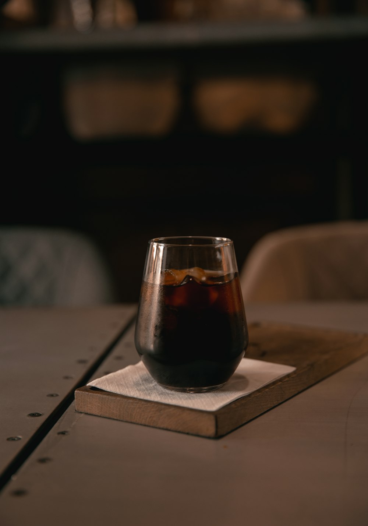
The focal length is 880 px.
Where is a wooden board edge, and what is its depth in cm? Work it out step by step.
Position in the image: (143, 415)
Opposite edges: (74, 397), (215, 426)
Apparent size = sqrt((215 - 74)**2 + (426 - 397)**2) = 144 px
Actual size ~ 10.6 cm
Distance = focal length * actual size / apparent size = 880 * 10.6 / 144 = 64.8 cm
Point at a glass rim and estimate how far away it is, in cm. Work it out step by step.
Position in the image: (205, 239)
Opposite edges: (148, 242), (232, 242)
Apparent size = 232 - 148 = 84 px
Actual size ~ 6.8 cm
Distance = focal length * actual size / apparent size = 880 * 6.8 / 84 = 71.2 cm
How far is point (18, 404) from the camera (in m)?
0.691
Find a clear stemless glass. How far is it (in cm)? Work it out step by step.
Position in the image: (191, 313)
Opposite edges: (190, 236), (192, 392)
Apparent size = sqrt((192 - 190)**2 + (392 - 236)**2) = 156 px
Actual size ~ 11.8 cm
Distance = focal length * actual size / apparent size = 880 * 11.8 / 156 = 66.6 cm
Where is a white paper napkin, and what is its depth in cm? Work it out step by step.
Position in the image: (194, 401)
Opposite edges: (89, 385), (294, 369)
Apparent size = sqrt((294 - 89)**2 + (385 - 369)**2) = 206 px
Actual size ~ 16.0 cm
Distance = focal length * actual size / apparent size = 880 * 16.0 / 206 = 68.3 cm
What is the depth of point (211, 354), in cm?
65.4
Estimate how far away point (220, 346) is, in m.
0.658
